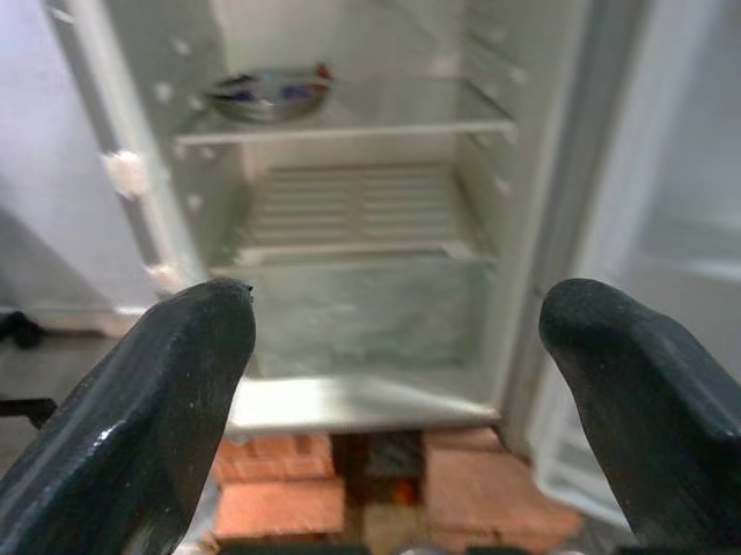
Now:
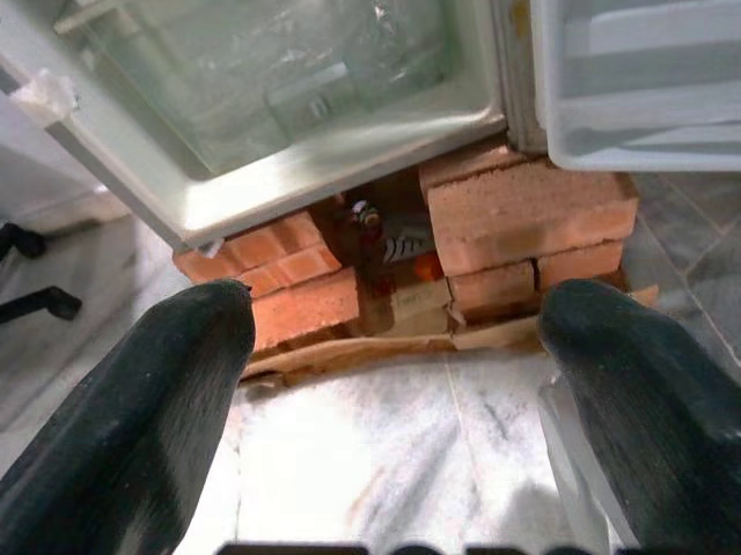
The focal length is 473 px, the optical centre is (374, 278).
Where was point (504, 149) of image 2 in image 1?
[494, 437]
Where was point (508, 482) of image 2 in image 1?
out of view
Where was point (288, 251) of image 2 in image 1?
[299, 454]
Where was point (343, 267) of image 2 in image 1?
[336, 476]
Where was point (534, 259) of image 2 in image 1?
[498, 532]
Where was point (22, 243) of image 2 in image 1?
[22, 332]
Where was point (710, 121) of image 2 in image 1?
hidden
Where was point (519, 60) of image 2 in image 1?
[526, 405]
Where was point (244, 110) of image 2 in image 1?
[311, 345]
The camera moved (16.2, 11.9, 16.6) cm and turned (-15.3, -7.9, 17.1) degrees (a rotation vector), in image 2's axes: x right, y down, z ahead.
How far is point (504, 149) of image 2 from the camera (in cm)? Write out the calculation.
Same point in image 1: (494, 437)
Lens distortion: small
With the camera's turn undone = (494, 437) rotated by (15.3, 7.9, -17.1) degrees = (583, 260)
Disparity in y = 260 − 149 = 111 px
Pixels from centre = 260 − 278 = -18 px
Depth = (focal length × move down − pixels from centre × move ahead) ÷ disparity = (473 × 11.9 − (-18) × 16.6) ÷ 111 = (5628.7 − (-298.8)) ÷ 111 = 5927.5 ÷ 111 = 53.4 cm
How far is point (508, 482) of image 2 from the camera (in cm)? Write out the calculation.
Same point in image 1: out of view, so can't triangulate
Depth by eye ≈ 53.3 cm
